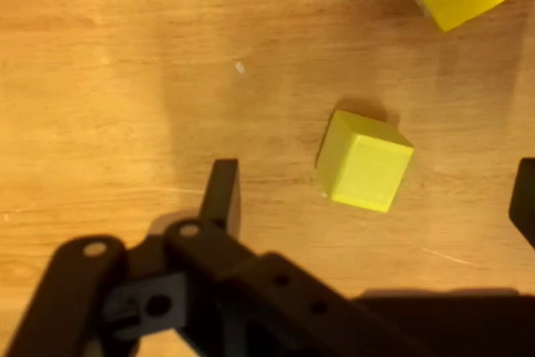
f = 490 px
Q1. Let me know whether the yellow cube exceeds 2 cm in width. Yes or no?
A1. yes

